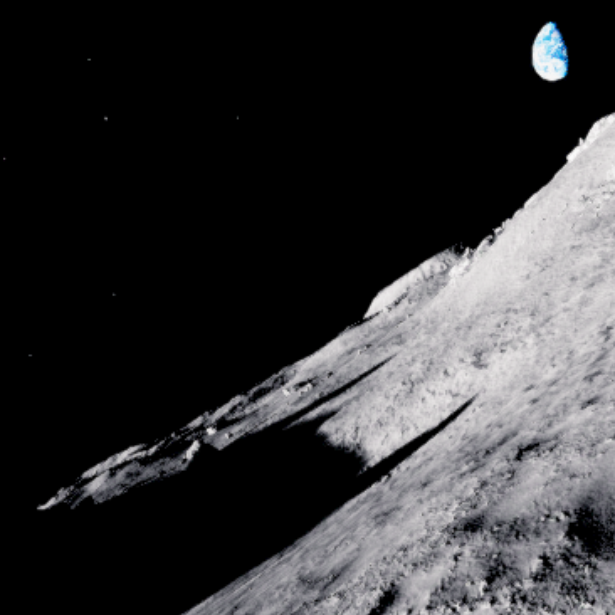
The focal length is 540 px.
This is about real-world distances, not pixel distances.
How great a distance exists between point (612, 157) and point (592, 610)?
6715cm

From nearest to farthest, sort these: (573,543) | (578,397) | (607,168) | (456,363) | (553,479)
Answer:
(573,543)
(553,479)
(578,397)
(456,363)
(607,168)

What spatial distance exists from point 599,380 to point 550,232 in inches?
2213

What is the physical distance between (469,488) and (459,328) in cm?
5051

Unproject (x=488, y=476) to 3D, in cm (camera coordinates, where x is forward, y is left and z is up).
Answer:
(652, -233, -218)

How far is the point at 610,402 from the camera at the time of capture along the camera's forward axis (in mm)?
5832

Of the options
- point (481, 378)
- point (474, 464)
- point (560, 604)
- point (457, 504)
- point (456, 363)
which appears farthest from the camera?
point (456, 363)

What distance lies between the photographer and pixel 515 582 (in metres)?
3.20

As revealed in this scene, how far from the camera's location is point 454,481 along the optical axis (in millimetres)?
7935

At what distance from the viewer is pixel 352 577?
20.1 feet

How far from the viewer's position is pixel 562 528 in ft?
11.5

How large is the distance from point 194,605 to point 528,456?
19579 mm

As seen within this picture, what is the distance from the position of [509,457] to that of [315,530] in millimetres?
18455

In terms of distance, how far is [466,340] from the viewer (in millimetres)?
45278

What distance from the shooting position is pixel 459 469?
890 cm

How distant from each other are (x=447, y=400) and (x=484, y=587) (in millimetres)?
31522

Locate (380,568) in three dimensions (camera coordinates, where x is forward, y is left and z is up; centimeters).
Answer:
(559, -81, -285)

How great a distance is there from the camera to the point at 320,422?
64245mm

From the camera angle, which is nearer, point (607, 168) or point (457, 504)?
point (457, 504)

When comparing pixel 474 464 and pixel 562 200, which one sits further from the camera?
pixel 562 200

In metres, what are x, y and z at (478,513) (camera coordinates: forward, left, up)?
(5.07, -1.72, -2.08)

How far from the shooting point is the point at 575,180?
62.8 metres

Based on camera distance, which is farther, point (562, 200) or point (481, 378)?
point (562, 200)
